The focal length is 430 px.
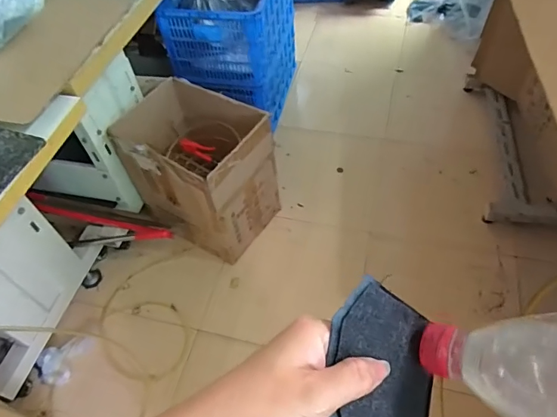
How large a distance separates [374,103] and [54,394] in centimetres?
161.7

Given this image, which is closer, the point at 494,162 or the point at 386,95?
the point at 494,162

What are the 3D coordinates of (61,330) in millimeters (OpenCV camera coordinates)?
(-685, 386, 1356)

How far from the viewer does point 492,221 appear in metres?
1.464

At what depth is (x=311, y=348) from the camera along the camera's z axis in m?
0.244

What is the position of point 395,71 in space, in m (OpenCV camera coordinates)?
(0.534, -0.627, 1.972)

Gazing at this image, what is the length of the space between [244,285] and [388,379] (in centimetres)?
123.5

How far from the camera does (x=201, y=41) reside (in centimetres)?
148.1

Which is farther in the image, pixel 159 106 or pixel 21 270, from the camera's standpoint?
pixel 159 106

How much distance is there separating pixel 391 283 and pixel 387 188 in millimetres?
370

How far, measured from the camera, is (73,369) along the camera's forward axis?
1337 millimetres

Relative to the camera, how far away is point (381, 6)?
89.58 inches

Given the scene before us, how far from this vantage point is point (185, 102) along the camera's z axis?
4.719 feet

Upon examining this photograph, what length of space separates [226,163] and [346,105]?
880 millimetres

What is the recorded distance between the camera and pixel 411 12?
2173 millimetres

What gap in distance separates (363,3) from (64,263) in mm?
1937

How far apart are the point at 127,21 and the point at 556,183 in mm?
1396

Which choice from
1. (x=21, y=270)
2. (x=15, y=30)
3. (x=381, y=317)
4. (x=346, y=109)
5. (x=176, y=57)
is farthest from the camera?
(x=346, y=109)

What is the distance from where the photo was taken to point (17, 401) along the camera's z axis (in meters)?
1.236

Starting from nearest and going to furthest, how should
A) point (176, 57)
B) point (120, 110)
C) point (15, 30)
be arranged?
1. point (15, 30)
2. point (120, 110)
3. point (176, 57)

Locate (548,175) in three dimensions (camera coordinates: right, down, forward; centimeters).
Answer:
(92.7, -11.4, 147.8)

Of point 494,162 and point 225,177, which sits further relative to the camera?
point 494,162

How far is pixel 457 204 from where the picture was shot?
5.075 ft
